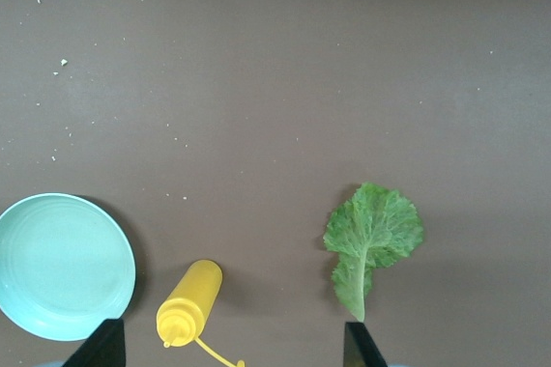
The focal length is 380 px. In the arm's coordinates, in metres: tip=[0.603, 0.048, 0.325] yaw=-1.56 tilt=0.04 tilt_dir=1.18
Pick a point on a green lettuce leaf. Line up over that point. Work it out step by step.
Green lettuce leaf: at (374, 230)
Where the gripper would land: (260, 214)
Gap right in the image: about 0.145 m
Gap up in the image: about -0.021 m
Image right, in the arm's axes = (cos(yaw), sin(yaw)) = (cos(-1.56), sin(-1.56)) = (0.011, -1.000)
Image up, in the arm's axes = (-sin(yaw), cos(yaw)) = (1.000, 0.011)
Move = gap right * image right + gap up * image up = 0.145 * (0.011, -1.000) + (-0.021) * (1.000, 0.011) = (-0.019, -0.145) m
New position = tip + move = (0.603, 0.048) + (-0.019, -0.145) = (0.584, -0.097) m
Distance to move = sqrt((-0.019)^2 + (-0.145)^2) = 0.146 m
Lined up before moving (within 0.02 m)? 0.146 >= 0.02, so no
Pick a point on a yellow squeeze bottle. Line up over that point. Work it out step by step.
Yellow squeeze bottle: at (184, 313)
Where the gripper would land: (260, 214)
Gap right in the image: about -0.069 m
Gap up in the image: about -0.072 m
Image right, in the arm's axes = (cos(yaw), sin(yaw)) = (cos(-1.56), sin(-1.56)) = (0.011, -1.000)
Image up, in the arm's axes = (-sin(yaw), cos(yaw)) = (1.000, 0.011)
Move = gap right * image right + gap up * image up = -0.069 * (0.011, -1.000) + (-0.072) * (1.000, 0.011) = (-0.073, 0.068) m
New position = tip + move = (0.603, 0.048) + (-0.073, 0.068) = (0.530, 0.116) m
Distance to move = sqrt((-0.073)^2 + 0.068^2) = 0.100 m
Lined up before moving (within 0.02 m)? 0.100 >= 0.02, so no
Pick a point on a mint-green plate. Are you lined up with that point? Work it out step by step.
Mint-green plate: at (59, 264)
Where the gripper would land: (260, 214)
Gap right in the image: about -0.272 m
Gap up in the image: about -0.065 m
Image right, in the arm's axes = (cos(yaw), sin(yaw)) = (cos(-1.56), sin(-1.56)) = (0.011, -1.000)
Image up, in the arm's axes = (-sin(yaw), cos(yaw)) = (1.000, 0.011)
Move = gap right * image right + gap up * image up = -0.272 * (0.011, -1.000) + (-0.065) * (1.000, 0.011) = (-0.068, 0.271) m
New position = tip + move = (0.603, 0.048) + (-0.068, 0.271) = (0.535, 0.319) m
Distance to move = sqrt((-0.068)^2 + 0.271^2) = 0.279 m
Lined up (within 0.02 m)? 0.279 >= 0.02, so no
